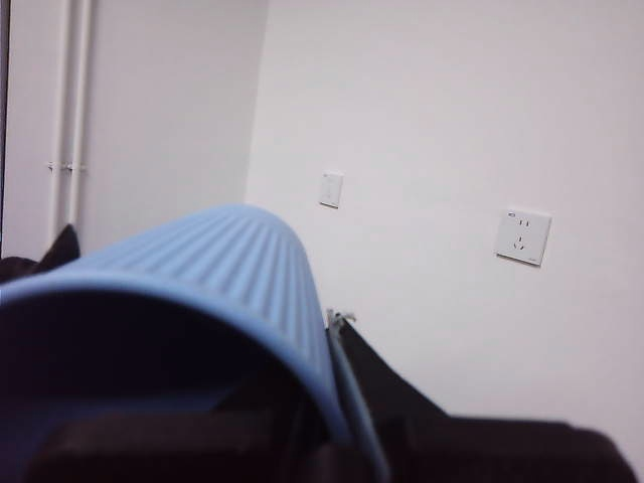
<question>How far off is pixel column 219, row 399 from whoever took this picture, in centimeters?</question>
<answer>14.9 centimeters.</answer>
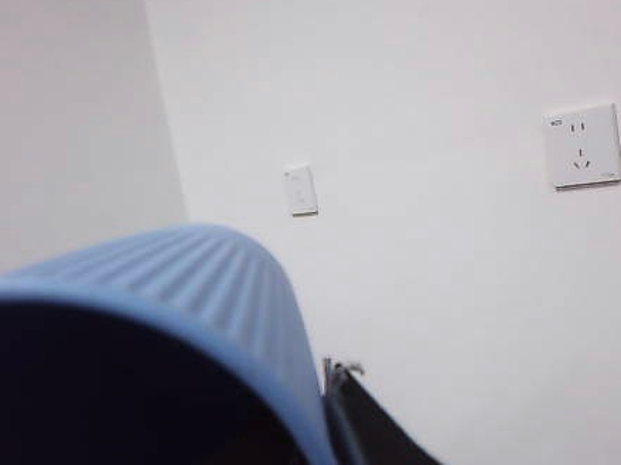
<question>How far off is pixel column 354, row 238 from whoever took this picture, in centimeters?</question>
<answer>102.7 centimeters.</answer>
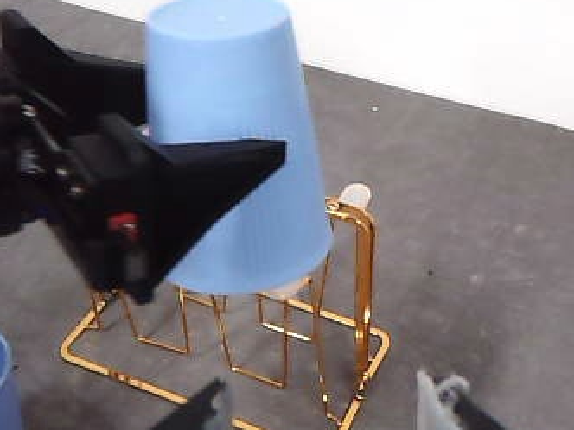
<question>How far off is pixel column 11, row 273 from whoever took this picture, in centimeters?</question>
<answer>66.6 centimeters.</answer>
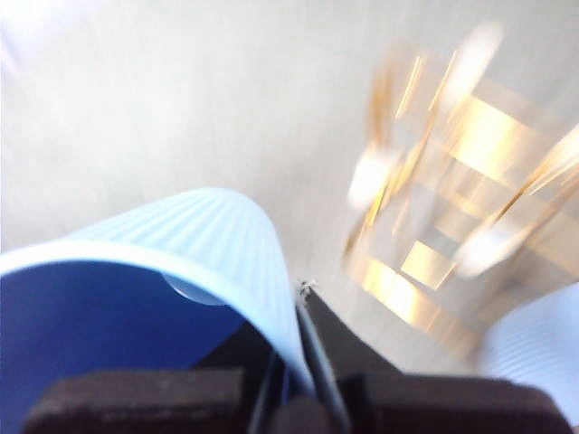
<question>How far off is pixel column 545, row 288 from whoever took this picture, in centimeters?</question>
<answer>34.9 centimeters.</answer>
